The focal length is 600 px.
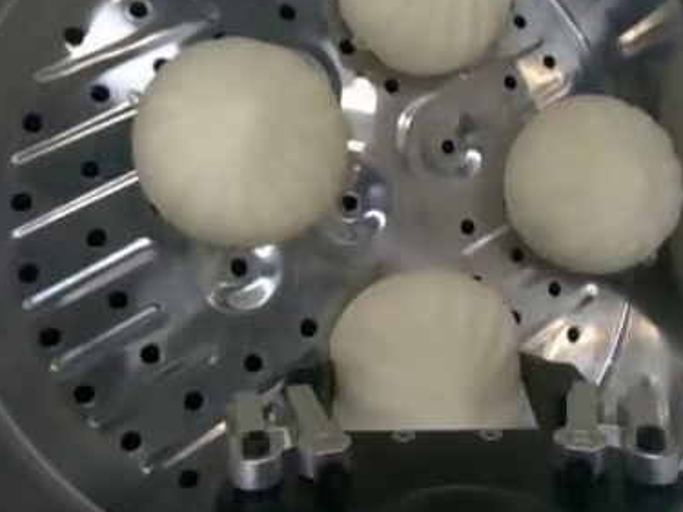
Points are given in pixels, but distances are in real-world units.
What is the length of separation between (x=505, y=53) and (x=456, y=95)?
3.3cm

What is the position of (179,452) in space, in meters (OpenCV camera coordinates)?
(-0.058, 0.071, 0.227)

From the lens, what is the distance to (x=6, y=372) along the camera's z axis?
0.21 metres

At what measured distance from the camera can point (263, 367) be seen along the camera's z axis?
237 mm

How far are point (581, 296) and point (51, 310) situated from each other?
214 mm

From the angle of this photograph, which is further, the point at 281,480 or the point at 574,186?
the point at 574,186

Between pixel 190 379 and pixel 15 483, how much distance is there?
6.1 cm

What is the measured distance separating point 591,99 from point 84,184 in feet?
0.66

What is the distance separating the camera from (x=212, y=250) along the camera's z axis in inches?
9.27

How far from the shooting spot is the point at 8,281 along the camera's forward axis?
0.22m

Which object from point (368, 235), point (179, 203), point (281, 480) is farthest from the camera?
point (368, 235)

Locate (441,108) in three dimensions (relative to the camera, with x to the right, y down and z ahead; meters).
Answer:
(0.045, -0.065, 0.261)

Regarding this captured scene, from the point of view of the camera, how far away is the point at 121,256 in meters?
0.23

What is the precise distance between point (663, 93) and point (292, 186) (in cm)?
16.5

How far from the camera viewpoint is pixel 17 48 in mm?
225

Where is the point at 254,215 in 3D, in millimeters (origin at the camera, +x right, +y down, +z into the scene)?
(-29, -14, 208)

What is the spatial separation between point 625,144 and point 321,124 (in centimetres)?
12.0

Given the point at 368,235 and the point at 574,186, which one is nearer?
the point at 574,186

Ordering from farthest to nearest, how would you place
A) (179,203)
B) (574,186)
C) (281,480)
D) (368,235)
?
1. (368,235)
2. (574,186)
3. (179,203)
4. (281,480)

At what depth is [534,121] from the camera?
0.25m

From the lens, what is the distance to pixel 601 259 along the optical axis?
235 millimetres

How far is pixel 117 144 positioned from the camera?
23.2 cm
